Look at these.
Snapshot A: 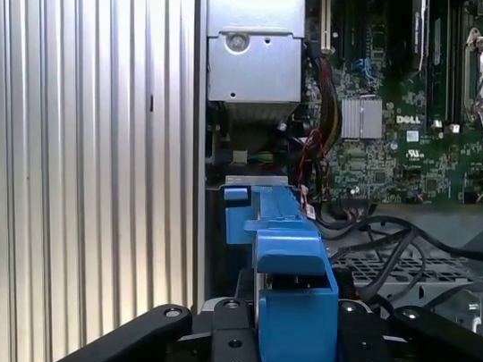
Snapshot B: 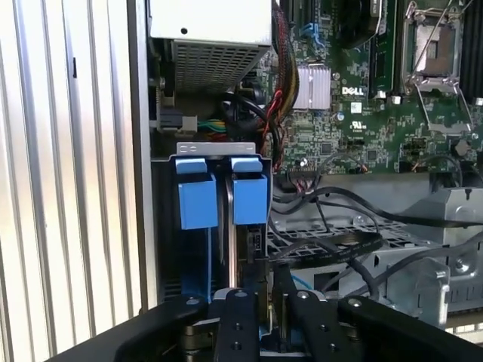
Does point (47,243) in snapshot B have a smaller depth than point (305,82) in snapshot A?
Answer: Yes.
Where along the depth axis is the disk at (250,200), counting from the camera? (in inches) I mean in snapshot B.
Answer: 6.8 in.
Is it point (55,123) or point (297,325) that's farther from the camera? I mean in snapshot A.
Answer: Point (55,123).
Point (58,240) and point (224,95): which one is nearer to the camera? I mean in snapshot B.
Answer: Point (224,95).
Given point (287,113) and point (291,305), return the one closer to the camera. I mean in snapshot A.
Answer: Point (291,305).
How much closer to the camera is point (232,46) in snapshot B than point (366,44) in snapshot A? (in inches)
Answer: 8.7 in.
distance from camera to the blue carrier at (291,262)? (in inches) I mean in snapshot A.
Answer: 4.2 in.
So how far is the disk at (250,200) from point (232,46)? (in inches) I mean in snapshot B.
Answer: 3.3 in.
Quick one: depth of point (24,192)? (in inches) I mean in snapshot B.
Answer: 11.1 in.
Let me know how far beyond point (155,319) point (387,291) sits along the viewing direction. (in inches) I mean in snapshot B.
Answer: 7.2 in.
